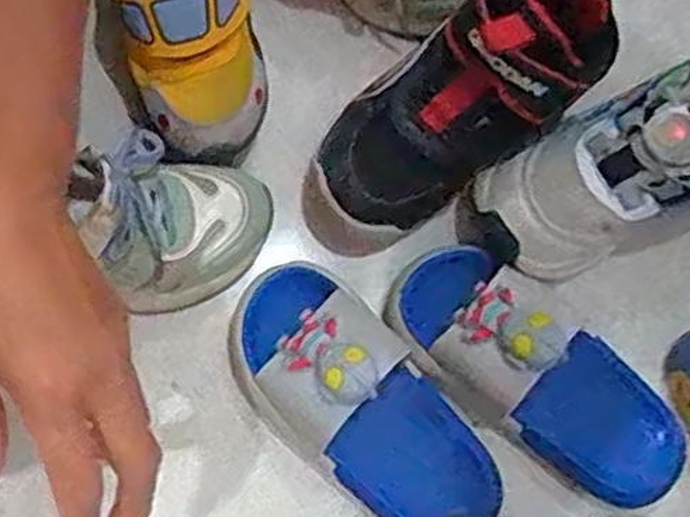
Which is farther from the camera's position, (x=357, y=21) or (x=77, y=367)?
(x=357, y=21)

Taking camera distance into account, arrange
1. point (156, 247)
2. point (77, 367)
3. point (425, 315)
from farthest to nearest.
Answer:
point (425, 315), point (156, 247), point (77, 367)

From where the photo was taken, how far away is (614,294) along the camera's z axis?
1.644 ft

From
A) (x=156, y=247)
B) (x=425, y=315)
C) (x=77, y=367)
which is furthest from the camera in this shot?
(x=425, y=315)

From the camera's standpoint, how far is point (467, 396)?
0.479m

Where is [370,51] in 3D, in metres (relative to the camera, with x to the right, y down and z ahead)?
(0.013, -0.126, 0.522)

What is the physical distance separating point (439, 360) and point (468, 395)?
2.4 centimetres

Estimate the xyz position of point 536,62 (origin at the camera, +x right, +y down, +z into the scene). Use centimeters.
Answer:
(9.0, -9.6, 43.1)

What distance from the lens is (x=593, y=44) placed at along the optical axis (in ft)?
1.467

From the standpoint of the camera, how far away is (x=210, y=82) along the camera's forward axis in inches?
17.79

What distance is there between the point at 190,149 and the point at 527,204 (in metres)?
0.184

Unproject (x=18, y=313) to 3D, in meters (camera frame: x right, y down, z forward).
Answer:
(-0.110, 0.019, 0.273)

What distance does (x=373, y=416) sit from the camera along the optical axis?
1.541 feet

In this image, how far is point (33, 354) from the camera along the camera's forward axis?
0.896 feet

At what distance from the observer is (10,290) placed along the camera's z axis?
0.272m

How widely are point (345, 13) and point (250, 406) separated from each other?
24.5 centimetres

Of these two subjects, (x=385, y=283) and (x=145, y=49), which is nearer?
(x=145, y=49)

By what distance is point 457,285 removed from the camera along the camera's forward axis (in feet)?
1.579

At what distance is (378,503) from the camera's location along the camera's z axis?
46.5 cm

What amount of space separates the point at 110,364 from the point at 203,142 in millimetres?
195

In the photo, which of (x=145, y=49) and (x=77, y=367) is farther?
(x=145, y=49)

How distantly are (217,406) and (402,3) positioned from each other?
0.258 m

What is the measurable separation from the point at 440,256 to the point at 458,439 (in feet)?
0.324
